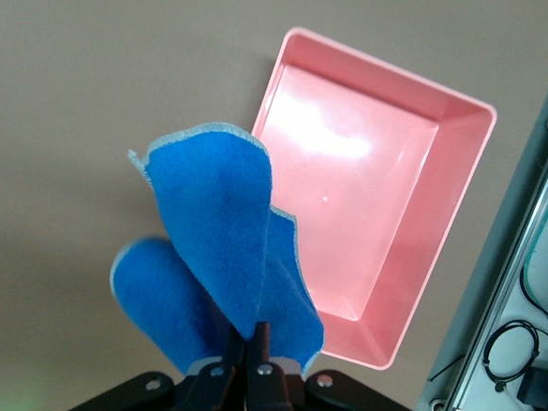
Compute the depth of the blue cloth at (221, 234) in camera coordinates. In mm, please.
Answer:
Roughly 151 mm.
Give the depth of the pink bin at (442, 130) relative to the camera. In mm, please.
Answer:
That's 469 mm.
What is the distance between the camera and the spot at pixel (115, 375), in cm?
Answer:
About 51.0 cm.
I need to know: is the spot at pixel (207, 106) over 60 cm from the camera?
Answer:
no
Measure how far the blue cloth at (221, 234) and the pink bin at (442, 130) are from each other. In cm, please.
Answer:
41.4 cm or so.
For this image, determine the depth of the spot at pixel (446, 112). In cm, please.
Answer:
Roughly 43.5 cm from the viewpoint.
